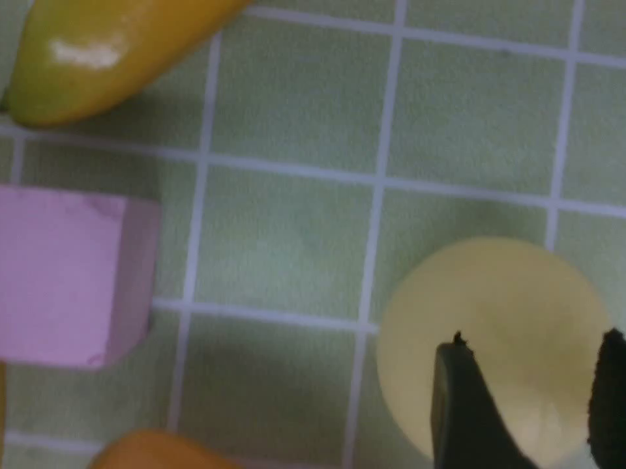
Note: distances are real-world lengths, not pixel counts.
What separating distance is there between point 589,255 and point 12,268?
6.09 inches

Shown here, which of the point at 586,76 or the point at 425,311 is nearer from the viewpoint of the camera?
the point at 425,311

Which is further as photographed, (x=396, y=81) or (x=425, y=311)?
(x=396, y=81)

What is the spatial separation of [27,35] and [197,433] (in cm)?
11.6

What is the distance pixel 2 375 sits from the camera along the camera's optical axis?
0.168 metres

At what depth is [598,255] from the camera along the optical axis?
0.577 feet

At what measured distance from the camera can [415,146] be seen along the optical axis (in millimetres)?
174

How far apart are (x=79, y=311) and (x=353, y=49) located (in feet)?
0.341

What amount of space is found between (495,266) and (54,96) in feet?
0.374

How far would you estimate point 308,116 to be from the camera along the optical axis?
6.79 inches

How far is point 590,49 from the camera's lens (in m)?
0.176

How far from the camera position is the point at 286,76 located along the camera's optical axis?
0.172 meters

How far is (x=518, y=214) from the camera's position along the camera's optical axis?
175 mm

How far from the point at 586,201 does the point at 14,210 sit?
153 mm

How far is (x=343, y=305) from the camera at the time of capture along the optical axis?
17.2 cm

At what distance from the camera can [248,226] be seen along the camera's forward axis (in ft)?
0.562

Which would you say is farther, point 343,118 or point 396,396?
point 343,118

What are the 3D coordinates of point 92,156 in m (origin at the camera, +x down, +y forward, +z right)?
(-0.023, 0.169, -0.063)

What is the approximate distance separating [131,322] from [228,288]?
0.030 m

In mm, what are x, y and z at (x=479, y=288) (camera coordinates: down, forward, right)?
(13, 138, 39)

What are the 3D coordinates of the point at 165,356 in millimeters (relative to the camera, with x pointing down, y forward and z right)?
(35, 170, -43)
